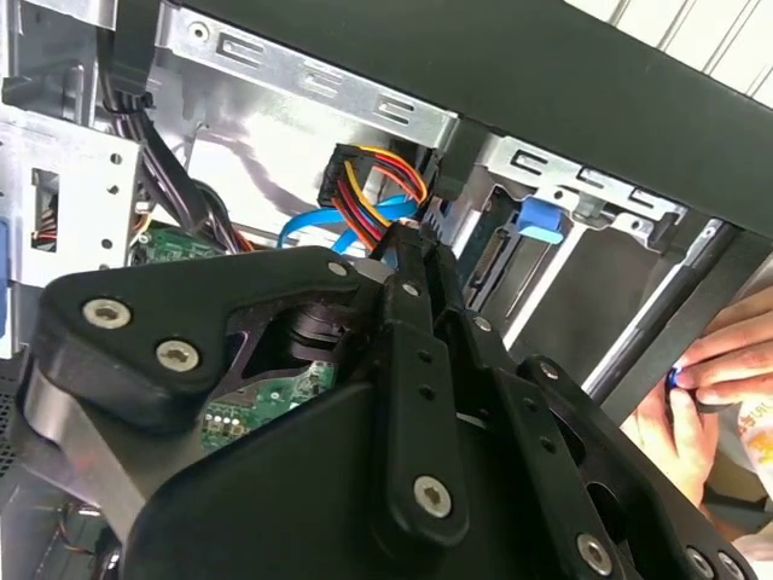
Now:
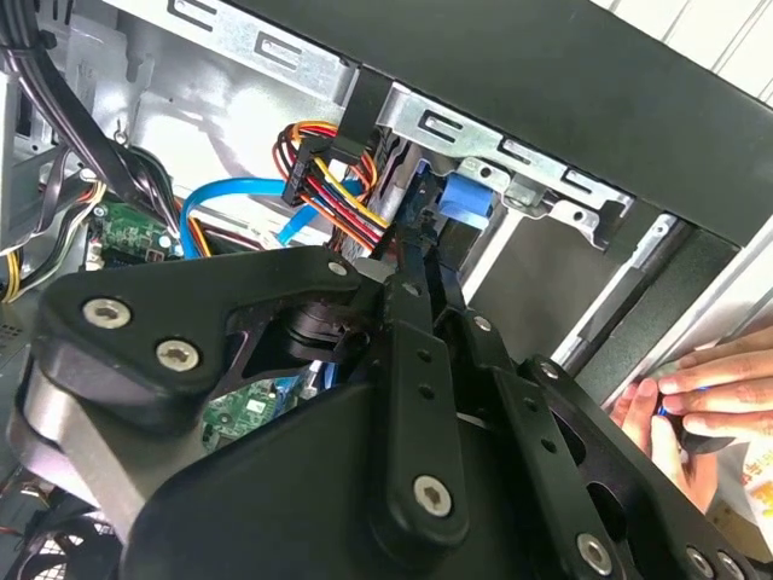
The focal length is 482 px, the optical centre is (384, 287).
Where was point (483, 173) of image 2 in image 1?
[556, 195]
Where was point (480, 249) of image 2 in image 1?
[547, 260]
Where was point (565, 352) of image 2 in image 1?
[624, 342]
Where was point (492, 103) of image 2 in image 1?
[575, 140]
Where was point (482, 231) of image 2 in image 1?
[550, 244]
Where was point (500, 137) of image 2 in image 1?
[579, 167]
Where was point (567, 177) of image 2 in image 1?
[633, 195]
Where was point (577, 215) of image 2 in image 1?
[635, 224]
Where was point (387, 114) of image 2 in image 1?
[484, 155]
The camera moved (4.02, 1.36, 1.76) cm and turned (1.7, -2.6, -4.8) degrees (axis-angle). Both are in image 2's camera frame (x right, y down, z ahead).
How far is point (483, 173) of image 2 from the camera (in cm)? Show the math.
Same point in image 1: (556, 195)
Lens distortion: small
With the camera's turn undone = (556, 195) rotated by (-1.7, 2.6, 4.8) degrees = (587, 224)
Shift in x = 587 − 483 = 104 px
Pixels from centre = 587 − 384 = 203 px
Depth = (focal length × move right − pixels from centre × move ahead) / shift = (482 × 4.02 − 203 × 1.76) / 104 = (1937.64 − 357.28) / 104 = 1580.36 / 104 = 15.2 cm
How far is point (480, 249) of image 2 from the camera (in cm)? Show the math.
Same point in image 1: (547, 260)
Lens distortion: small
With the camera's turn undone = (547, 260) rotated by (-1.7, 2.6, 4.8) degrees = (573, 289)
Shift in x = 573 − 480 = 93 px
Pixels from centre = 573 − 384 = 189 px
Depth = (focal length × move right − pixels from centre × move ahead) / shift = (482 × 4.02 − 189 × 1.76) / 93 = (1937.64 − 332.64) / 93 = 1605 / 93 = 17.3 cm
